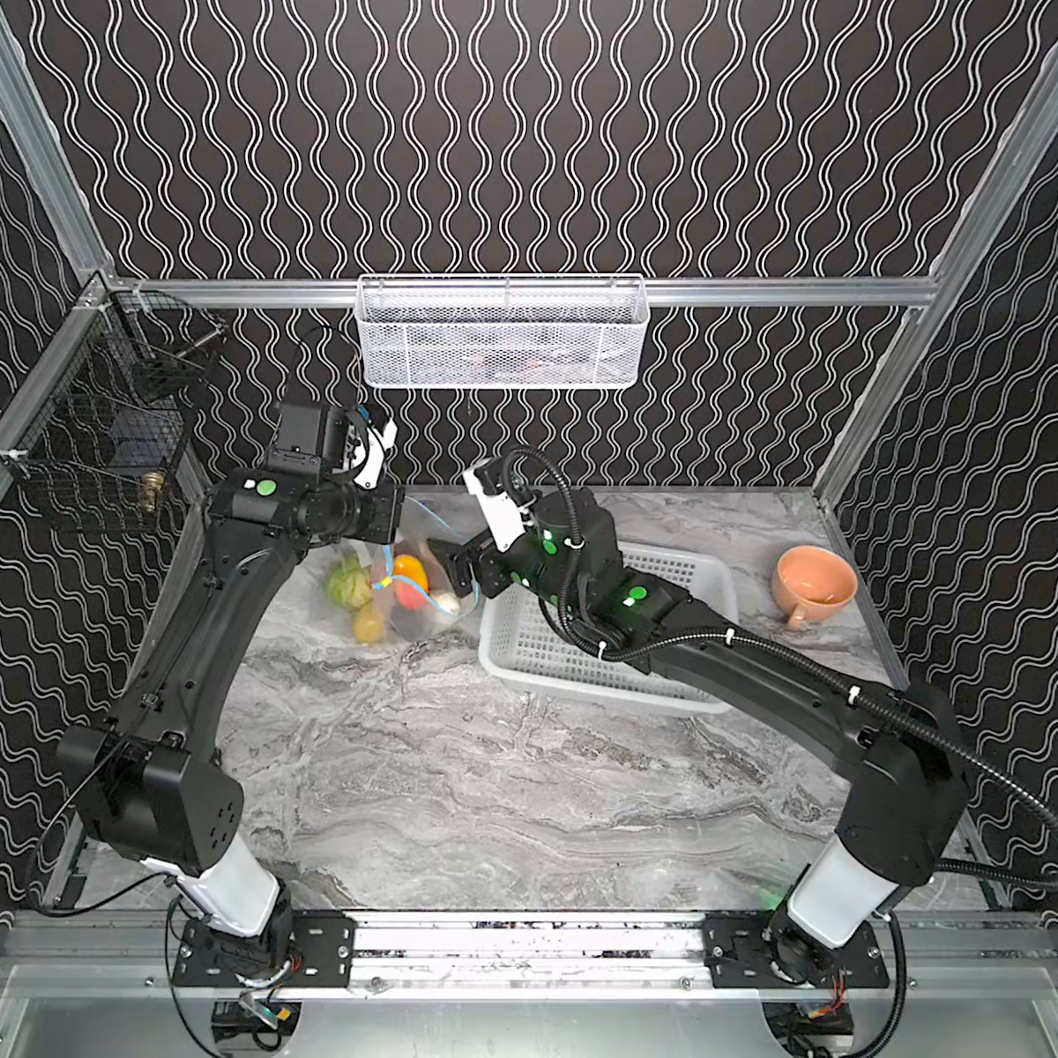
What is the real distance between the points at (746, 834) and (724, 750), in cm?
11.1
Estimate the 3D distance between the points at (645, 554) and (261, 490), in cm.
64.5
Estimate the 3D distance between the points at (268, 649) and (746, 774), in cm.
71.6
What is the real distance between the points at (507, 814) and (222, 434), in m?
0.805
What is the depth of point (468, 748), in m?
0.922
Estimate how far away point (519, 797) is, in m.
0.878
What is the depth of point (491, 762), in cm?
90.4
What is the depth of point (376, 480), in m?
0.696
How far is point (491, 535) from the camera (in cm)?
67.7
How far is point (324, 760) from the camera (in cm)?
90.9
